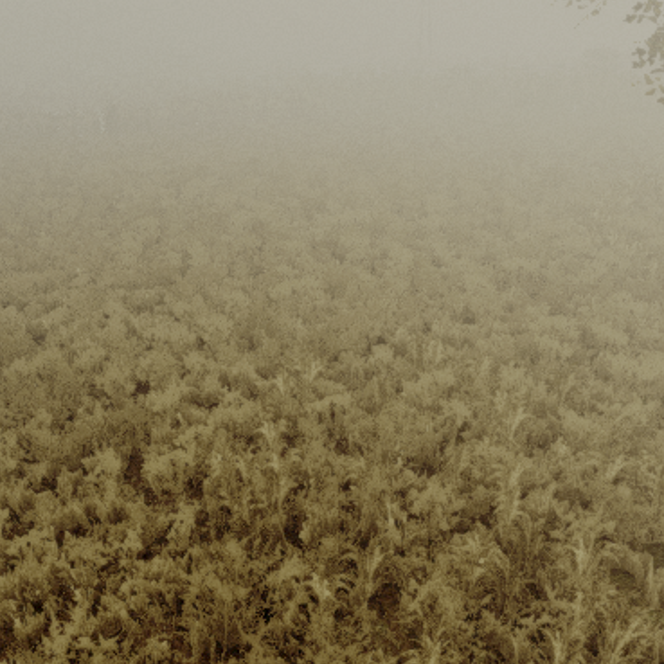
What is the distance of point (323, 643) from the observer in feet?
14.9

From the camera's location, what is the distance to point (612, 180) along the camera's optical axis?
58.0ft

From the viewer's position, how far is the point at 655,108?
91.0 ft

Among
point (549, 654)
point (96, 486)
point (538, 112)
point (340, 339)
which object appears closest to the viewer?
point (549, 654)

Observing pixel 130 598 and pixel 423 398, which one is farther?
pixel 423 398

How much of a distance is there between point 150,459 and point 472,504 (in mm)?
3693

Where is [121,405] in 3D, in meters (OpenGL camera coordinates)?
(-3.05, -1.06, -7.95)

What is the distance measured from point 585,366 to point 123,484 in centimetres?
685

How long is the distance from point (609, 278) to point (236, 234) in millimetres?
8053

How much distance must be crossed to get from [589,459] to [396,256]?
6225 mm

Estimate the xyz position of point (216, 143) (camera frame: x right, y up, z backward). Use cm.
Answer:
(-518, 840, -2494)

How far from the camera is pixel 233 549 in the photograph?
5022mm

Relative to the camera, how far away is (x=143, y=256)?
1282 centimetres

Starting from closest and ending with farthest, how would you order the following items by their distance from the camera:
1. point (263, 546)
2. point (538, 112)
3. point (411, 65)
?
1. point (263, 546)
2. point (538, 112)
3. point (411, 65)

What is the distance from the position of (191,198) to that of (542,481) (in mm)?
13518

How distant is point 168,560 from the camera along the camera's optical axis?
17.3 ft

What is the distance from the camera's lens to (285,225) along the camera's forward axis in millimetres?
13733

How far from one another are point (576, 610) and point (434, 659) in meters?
1.20

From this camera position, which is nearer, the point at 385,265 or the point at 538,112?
the point at 385,265

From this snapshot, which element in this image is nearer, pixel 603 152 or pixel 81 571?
pixel 81 571

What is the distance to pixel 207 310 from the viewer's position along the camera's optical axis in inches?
392

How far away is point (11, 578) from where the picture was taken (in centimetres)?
462

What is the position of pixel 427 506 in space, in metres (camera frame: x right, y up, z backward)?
(0.92, -1.76, -6.05)
